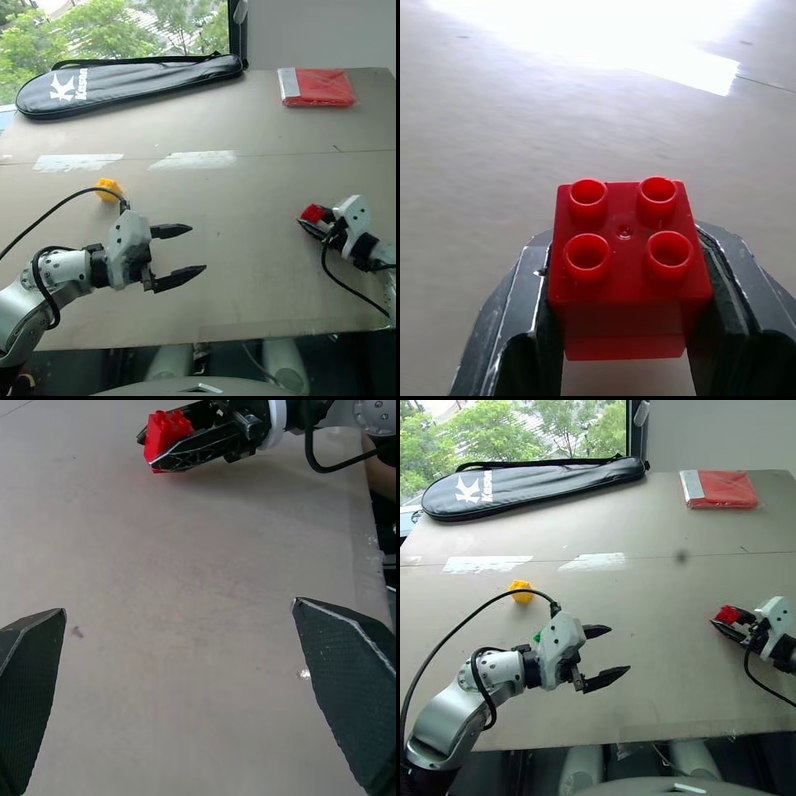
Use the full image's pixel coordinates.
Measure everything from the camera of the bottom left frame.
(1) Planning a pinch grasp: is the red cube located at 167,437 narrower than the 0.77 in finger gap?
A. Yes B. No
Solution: B. No
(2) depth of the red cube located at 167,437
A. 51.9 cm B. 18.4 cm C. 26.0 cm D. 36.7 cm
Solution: C. 26.0 cm
